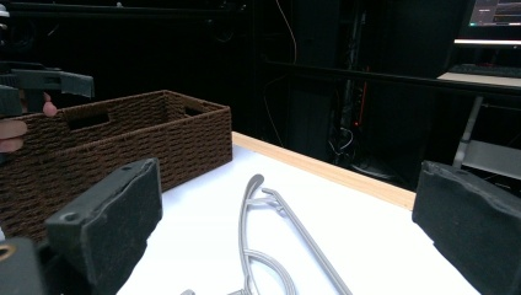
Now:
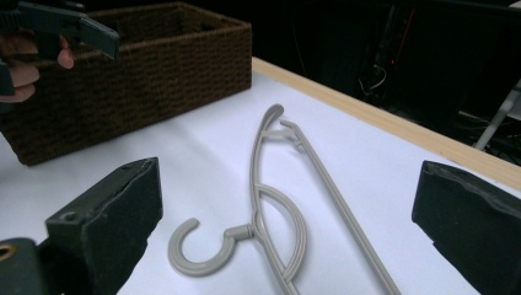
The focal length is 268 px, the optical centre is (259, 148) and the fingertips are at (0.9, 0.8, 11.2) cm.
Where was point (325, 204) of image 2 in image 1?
[309, 264]
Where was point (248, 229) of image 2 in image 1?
[242, 293]
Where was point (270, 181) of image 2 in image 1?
[257, 246]
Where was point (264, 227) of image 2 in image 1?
[256, 291]
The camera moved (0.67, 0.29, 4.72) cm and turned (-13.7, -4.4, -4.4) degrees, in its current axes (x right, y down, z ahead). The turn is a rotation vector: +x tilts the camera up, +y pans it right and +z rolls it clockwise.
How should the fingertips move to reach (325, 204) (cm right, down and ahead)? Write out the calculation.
Match in image 1: (309, 264)
Lens distortion: small
With the camera's turn undone = (309, 264) rotated by (13.7, 4.4, 4.4) degrees = (320, 199)
Shift in x = 320 - 325 = -5 px, too small to triangulate
Depth by eye ~ 30.7 cm
Right of the camera = (x - centre x) * depth / focal length = (325 - 259) * 30.7 / 268 = 7.6 cm
Down from the camera = (y - centre y) * depth / focal length = (204 - 148) * 30.7 / 268 = 6.4 cm
From the fingertips = (right, down, depth) - fingertips = (7.6, 6.4, 30.7) - (0.9, 0.8, 11.2) = (6.7, 5.6, 19.5) cm
Between the fingers? no
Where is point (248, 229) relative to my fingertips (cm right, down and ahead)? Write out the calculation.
Match in image 1: (242, 293)
Lens distortion: small, but the parallax is too slight for a reliable depth
Depth by eye ~ 27.1 cm
Right of the camera = (x - centre x) * depth / focal length = (248 - 259) * 27.1 / 268 = -1.1 cm
Down from the camera = (y - centre y) * depth / focal length = (229 - 148) * 27.1 / 268 = 8.2 cm
From the fingertips = (right, down, depth) - fingertips = (-1.1, 8.2, 27.1) - (0.9, 0.8, 11.2) = (-2.0, 7.4, 15.9) cm
Between the fingers? no
